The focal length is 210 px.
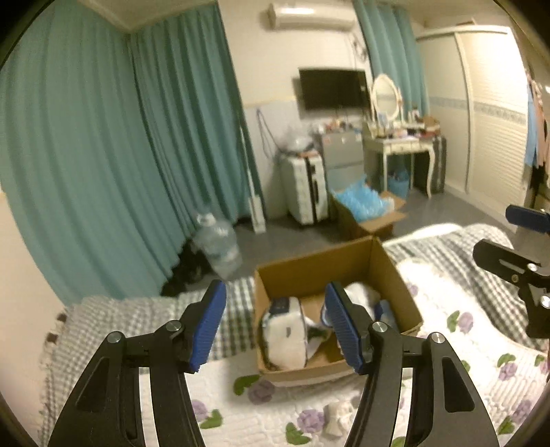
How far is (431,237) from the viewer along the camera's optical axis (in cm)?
48.2

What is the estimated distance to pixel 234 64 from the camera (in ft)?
4.70

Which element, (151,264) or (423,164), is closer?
(151,264)

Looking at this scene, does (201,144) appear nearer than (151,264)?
No

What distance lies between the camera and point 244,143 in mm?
1824

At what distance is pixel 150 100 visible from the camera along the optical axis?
1415 millimetres

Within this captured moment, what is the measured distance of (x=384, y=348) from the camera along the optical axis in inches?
2.39

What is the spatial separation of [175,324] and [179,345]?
0.01 m

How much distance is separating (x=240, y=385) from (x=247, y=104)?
1951 mm

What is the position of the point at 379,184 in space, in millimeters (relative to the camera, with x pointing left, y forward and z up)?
(-1071, 1939, 482)

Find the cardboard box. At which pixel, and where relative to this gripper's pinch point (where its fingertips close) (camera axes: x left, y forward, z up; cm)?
(320, 268), offset (-8.3, 24.1, -3.0)

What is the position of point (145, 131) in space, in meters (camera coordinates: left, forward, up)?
(1.156, 1.507, 0.908)

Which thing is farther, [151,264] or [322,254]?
[151,264]

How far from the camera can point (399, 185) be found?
5.772 feet

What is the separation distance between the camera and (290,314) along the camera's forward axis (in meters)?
0.23

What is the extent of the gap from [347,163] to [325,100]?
65.1cm

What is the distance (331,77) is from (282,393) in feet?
7.13

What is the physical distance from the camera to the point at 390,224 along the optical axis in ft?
4.82

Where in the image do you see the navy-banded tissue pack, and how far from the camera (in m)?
(285,330), 0.226 m
